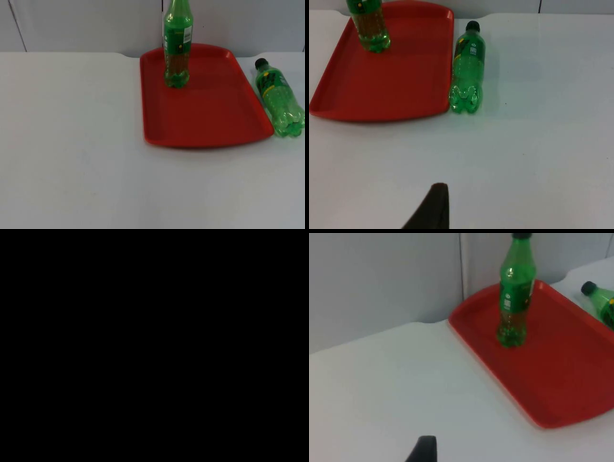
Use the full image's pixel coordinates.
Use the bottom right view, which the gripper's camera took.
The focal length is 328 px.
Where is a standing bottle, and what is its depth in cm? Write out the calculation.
Position in the image: (514, 292)
Endpoints: (499, 289), (532, 291)
Span in pixels = √((532 - 499)² + (291 - 289)²) = 33 px
True span ≈ 5.6 cm
Depth = focal length · true span / span in pixels = 328 · 5.6 / 33 = 55.7 cm
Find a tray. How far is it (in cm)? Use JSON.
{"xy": [562, 372], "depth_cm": 60.6}
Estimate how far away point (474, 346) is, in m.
0.666
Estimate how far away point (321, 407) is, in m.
0.607
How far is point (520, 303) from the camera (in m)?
0.572
